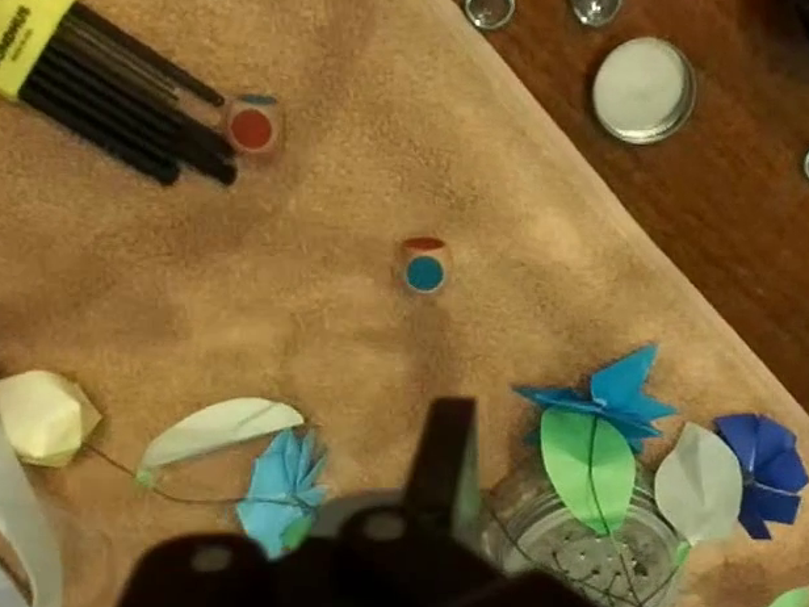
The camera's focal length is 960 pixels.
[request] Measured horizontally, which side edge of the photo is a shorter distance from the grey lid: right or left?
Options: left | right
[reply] right
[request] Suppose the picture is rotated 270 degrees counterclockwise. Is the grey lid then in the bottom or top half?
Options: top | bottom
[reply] bottom
